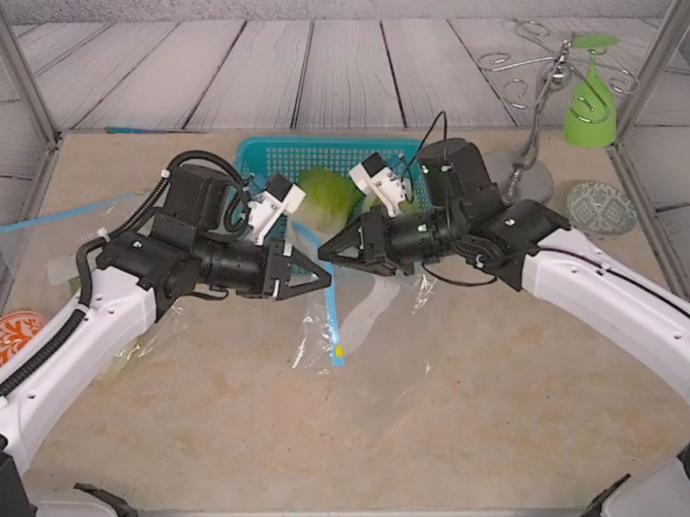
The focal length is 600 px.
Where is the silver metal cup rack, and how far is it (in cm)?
(543, 55), 93.1 cm
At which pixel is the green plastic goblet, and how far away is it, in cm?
(592, 113), 86.7 cm
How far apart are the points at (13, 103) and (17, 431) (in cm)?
86.6
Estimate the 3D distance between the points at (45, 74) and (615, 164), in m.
1.135
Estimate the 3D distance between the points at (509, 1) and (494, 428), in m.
0.698
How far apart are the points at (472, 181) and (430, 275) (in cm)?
12.4
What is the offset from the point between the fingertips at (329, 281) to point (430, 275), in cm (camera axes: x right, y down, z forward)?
11.1, -1.5, -5.0
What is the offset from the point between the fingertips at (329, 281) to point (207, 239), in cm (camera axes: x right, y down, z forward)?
-13.8, -5.7, -6.5
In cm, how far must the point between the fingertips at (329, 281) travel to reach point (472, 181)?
21.5
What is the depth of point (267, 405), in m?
0.882
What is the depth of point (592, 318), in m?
0.531
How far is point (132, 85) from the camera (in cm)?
118.8
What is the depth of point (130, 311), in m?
0.533
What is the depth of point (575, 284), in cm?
53.0
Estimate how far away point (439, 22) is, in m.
1.088
